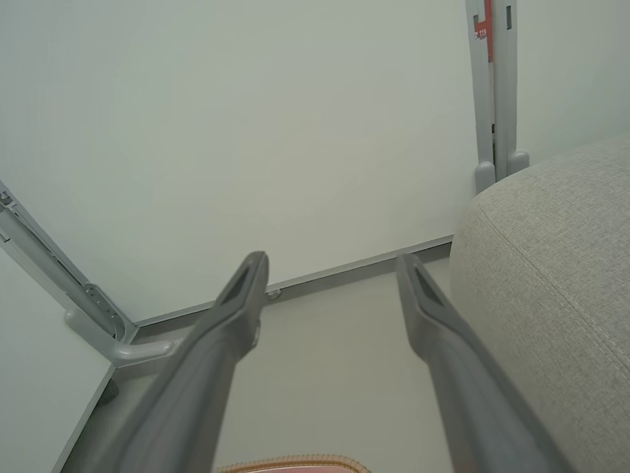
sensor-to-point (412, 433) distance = 51 cm
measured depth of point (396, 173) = 67 cm
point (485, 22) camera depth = 53 cm
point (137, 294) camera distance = 84 cm
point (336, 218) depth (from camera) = 73 cm
